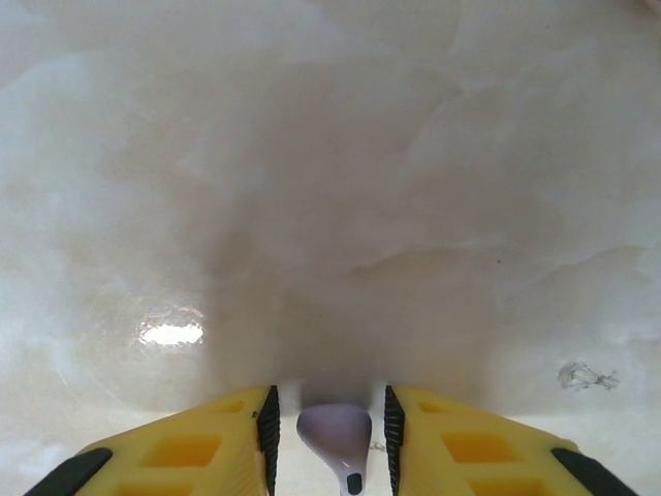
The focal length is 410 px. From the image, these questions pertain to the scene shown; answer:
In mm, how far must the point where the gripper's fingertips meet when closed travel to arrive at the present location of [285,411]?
12

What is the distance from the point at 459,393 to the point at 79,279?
87 mm

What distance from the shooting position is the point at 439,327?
87 mm

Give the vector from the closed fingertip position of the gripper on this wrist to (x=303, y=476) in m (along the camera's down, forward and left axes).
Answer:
(0.022, 0.009, 0.008)

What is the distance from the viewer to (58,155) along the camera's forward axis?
75mm

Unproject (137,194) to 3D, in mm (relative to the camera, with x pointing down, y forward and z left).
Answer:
(-11, 78, 37)

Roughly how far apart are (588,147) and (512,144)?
14 mm

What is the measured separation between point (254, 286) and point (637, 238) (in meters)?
0.077

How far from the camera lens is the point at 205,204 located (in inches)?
3.08

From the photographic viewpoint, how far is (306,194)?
77mm

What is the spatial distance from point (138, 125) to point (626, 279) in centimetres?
10.0

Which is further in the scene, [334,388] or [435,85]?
[334,388]

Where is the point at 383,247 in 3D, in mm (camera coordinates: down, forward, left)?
(-1, 81, -10)

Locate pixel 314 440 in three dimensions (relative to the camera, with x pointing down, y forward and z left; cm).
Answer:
(4.3, 9.1, 0.4)

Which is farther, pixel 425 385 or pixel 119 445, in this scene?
pixel 425 385

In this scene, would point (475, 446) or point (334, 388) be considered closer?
point (475, 446)

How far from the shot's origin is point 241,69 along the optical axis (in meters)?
0.070

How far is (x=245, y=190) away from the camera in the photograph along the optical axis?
0.077 m

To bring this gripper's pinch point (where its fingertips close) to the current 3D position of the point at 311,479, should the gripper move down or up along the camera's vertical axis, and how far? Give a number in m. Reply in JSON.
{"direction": "down", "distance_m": 0.023}

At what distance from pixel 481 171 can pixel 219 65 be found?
5.1cm

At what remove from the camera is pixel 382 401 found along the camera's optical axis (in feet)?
0.308

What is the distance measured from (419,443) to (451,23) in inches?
2.72

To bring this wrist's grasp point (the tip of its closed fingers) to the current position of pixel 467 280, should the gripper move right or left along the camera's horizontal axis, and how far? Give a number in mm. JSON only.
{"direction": "right", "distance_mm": 27}

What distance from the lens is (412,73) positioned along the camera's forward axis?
0.229ft

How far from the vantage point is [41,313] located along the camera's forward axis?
8.7cm
